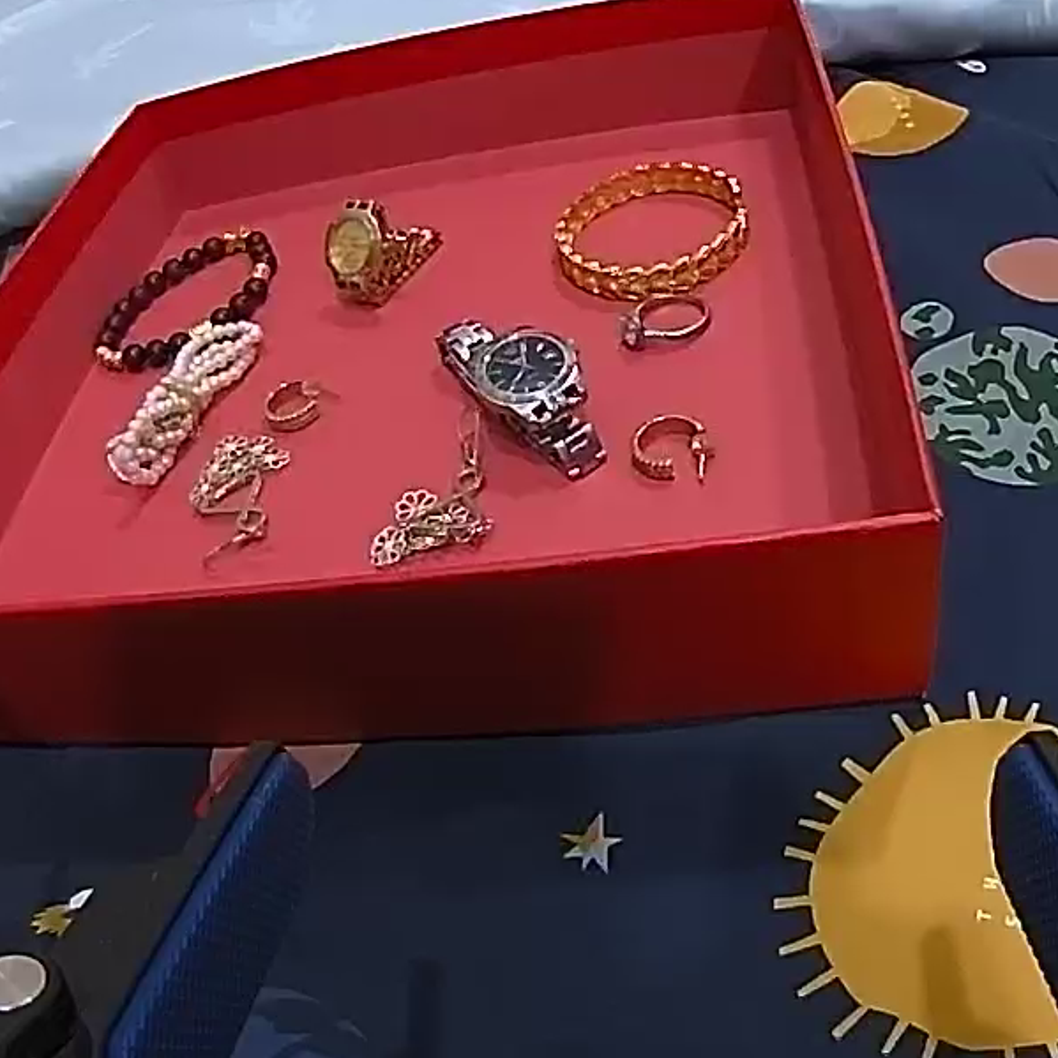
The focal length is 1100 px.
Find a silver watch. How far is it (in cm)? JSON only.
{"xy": [521, 371], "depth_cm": 25.0}
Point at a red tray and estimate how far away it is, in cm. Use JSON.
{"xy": [30, 650], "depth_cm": 18.6}
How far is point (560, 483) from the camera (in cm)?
25.0
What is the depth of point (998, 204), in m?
0.300
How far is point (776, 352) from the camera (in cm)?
26.8
